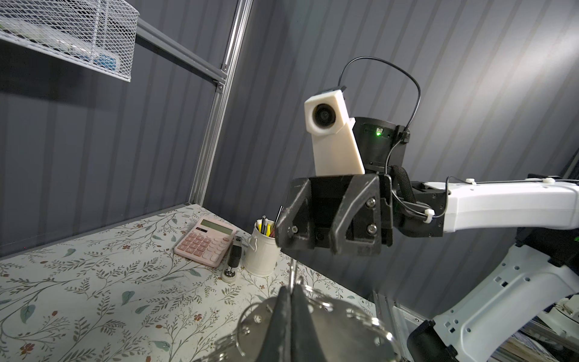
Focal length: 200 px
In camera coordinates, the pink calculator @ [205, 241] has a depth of 56.7 centimetres.
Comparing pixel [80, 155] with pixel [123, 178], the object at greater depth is pixel [123, 178].
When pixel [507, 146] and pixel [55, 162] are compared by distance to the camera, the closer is pixel [55, 162].
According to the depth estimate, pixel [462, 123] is 55.7 centimetres from the camera.
